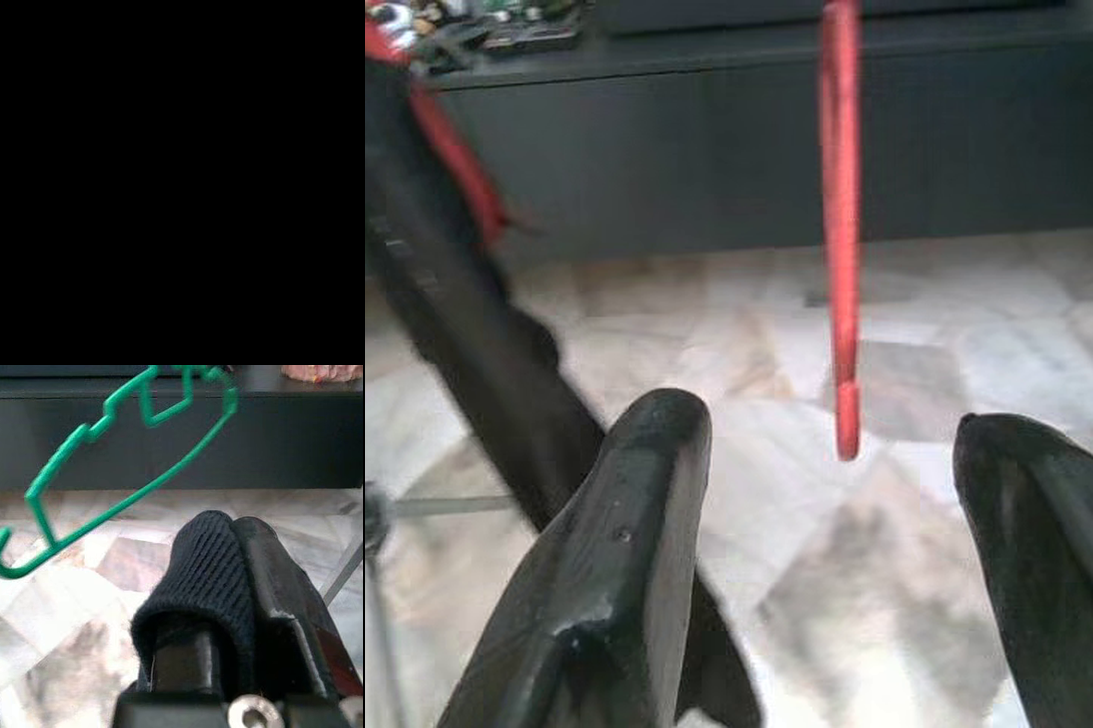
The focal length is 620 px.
Prompt: How do the spot at 1082,427 and the spot at 403,705 compare, which is closer to the camera? Return JSON.
Response: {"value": "spot at 403,705"}

Prompt: The spot at 992,525 closer than 20 centimeters to the lens? Return JSON.
Response: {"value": true}

Prompt: How do the spot at 623,371 and the spot at 488,82 compare, which is closer to the camera? Return JSON.
Response: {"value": "spot at 488,82"}

Prompt: So is the spot at 441,658 further from the camera than 200 centimeters, would you say? Return JSON.
Response: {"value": false}

Prompt: So is the spot at 755,183 further from the camera than 200 centimeters, would you say? Return JSON.
Response: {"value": false}

